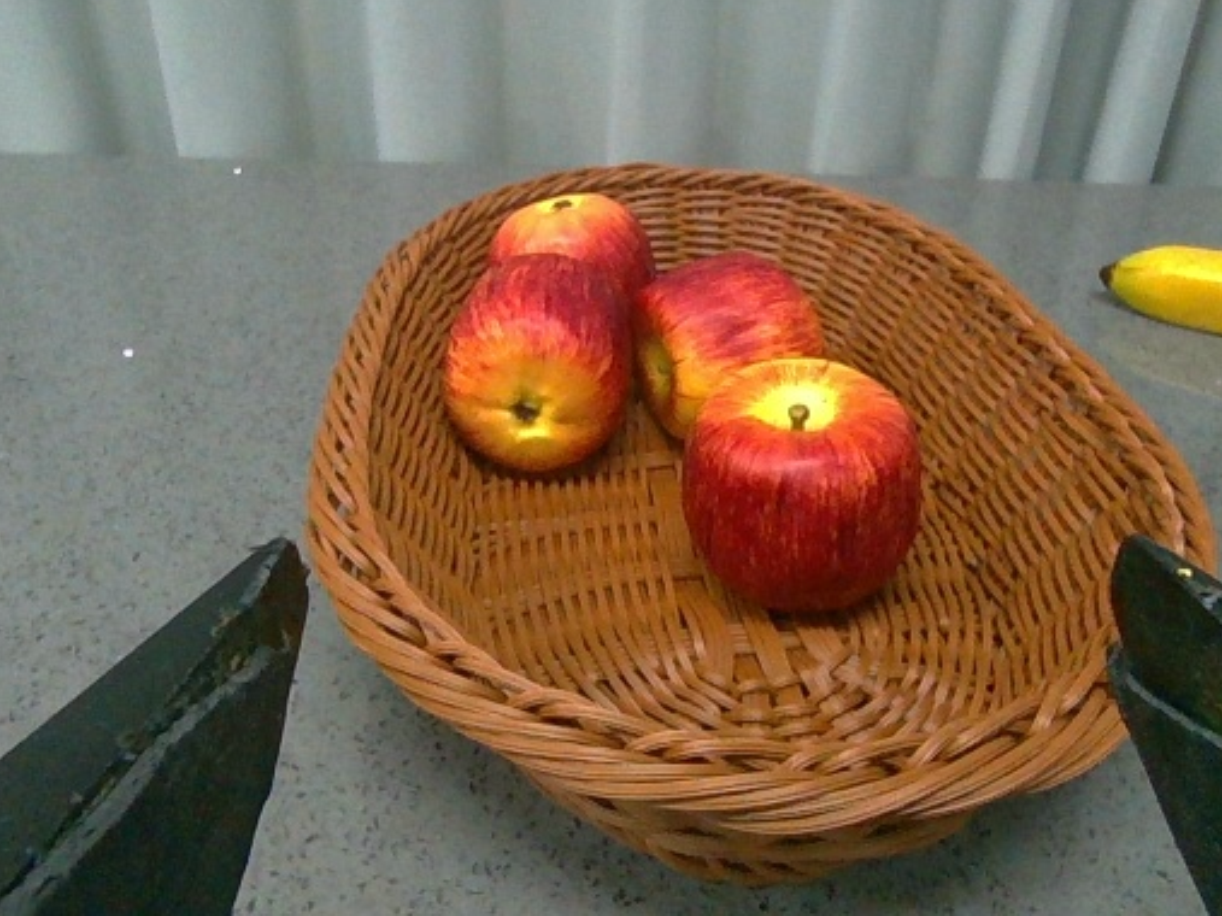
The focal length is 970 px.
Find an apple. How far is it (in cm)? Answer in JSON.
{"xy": [803, 464], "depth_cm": 24.5}
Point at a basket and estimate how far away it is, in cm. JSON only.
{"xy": [738, 741], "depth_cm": 17.9}
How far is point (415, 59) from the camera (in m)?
0.636
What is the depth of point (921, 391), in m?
0.365
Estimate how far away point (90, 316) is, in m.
0.462
